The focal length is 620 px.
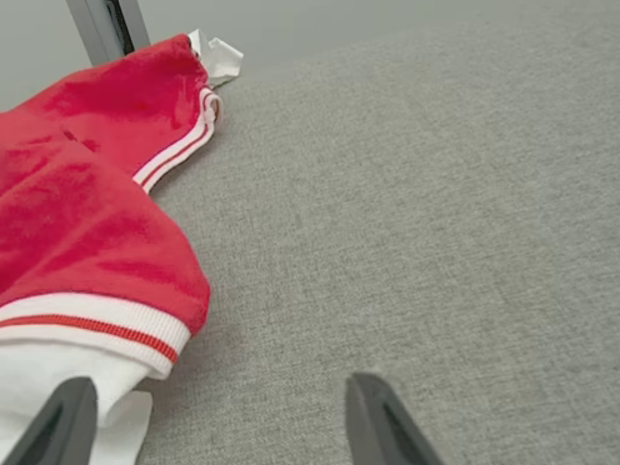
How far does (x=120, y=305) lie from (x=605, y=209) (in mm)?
158

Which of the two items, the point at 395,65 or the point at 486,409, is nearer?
the point at 486,409

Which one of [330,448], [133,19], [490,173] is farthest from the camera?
[133,19]

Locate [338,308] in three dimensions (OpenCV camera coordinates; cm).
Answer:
(0.8, 2.4, 19.6)

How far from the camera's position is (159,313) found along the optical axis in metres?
0.162

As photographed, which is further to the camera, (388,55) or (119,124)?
(388,55)

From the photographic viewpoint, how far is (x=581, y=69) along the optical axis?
1.012 feet

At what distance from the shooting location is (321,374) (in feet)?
0.578

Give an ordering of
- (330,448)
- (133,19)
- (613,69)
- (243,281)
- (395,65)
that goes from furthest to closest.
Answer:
1. (133,19)
2. (395,65)
3. (613,69)
4. (243,281)
5. (330,448)

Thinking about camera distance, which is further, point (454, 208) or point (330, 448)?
point (454, 208)

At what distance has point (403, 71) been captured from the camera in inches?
13.36

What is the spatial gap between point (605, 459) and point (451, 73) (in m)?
0.221

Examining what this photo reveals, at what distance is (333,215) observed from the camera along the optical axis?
0.775ft

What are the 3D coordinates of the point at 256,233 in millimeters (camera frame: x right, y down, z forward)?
(-20, 0, 234)

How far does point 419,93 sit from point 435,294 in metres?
0.144

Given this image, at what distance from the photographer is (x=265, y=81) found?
1.209 feet

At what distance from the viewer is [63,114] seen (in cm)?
30.6

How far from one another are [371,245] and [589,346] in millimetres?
73

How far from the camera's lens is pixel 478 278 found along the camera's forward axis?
0.199m

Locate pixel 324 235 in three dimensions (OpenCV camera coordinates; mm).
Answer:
(5, 1, 226)

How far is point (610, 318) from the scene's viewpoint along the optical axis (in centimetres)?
18.2

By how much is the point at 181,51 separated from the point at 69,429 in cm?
26.1

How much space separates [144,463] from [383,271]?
96mm
